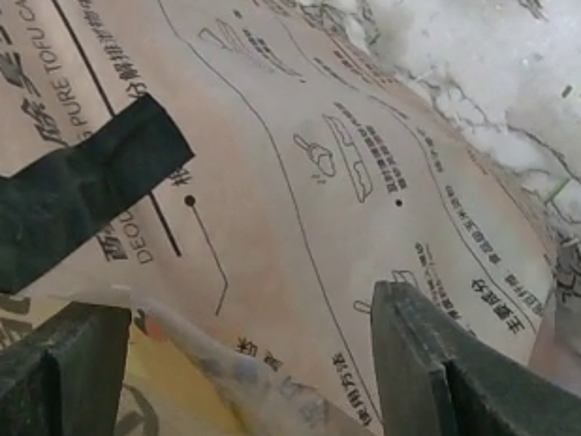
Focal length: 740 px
Seen from the camera, point (472, 74) lies at a depth of 31.1 cm.
The estimated distance from point (79, 143) to point (414, 66) is 20.5 cm.
In this photo, of point (414, 66) and point (79, 143), the more distant one is point (414, 66).
Seen from the camera, point (465, 215) lies further off than point (401, 309) by about 10.2 cm.
Looking through the camera, point (527, 40) is about 30.0 cm away.
From the viewpoint of this photo, point (121, 121) is 16.6 cm away.
Between point (401, 309) and point (121, 121), the distance is 8.0 cm.
